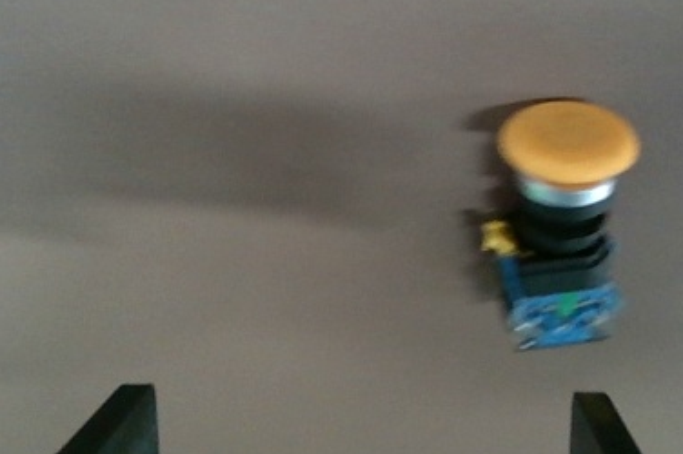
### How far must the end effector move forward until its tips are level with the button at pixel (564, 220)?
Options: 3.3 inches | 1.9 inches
1.9 inches

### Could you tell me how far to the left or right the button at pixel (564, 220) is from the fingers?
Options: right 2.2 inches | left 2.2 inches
right 2.2 inches

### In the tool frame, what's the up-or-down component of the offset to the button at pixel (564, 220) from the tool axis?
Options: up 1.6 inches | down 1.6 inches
up 1.6 inches

